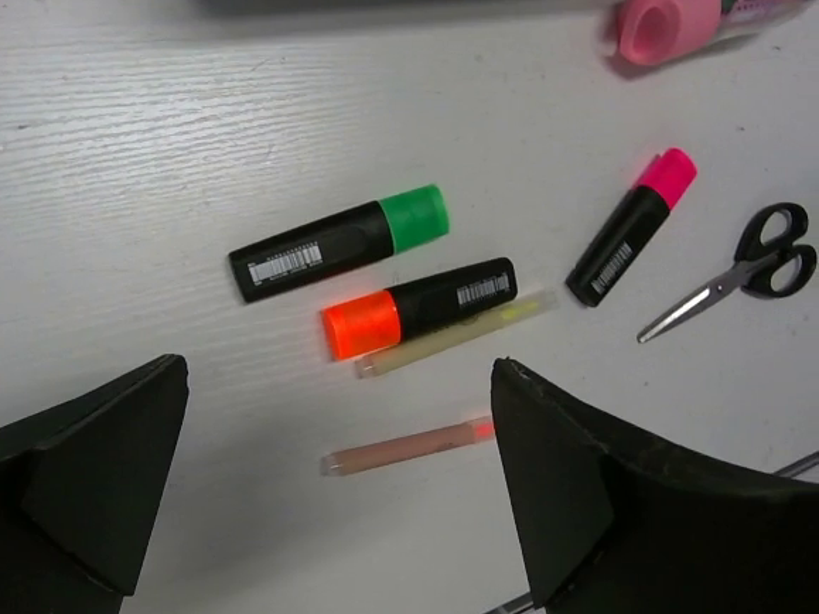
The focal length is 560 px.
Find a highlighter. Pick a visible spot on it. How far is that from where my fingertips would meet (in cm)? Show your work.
Where the fingertips would meet: pixel (335, 370), depth ≈ 14.9 cm
Highlighter: pixel (399, 313), depth ≈ 26.3 cm
Forward = object depth - fingertip depth = 26.3 - 14.9 = 11.4 cm
Right of the fingertips ≈ 2.6 cm
Down from the fingertips ≈ -1.4 cm
Distance = sqrt(forward^2 + right^2 + down^2) = sqrt(11.4^2 + 2.6^2 + (-1.4)^2) = 11.8 cm
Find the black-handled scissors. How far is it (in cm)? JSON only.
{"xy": [760, 259], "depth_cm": 36.9}
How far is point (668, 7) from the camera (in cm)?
28.0
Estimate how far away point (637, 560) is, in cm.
7.1
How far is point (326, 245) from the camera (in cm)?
25.0
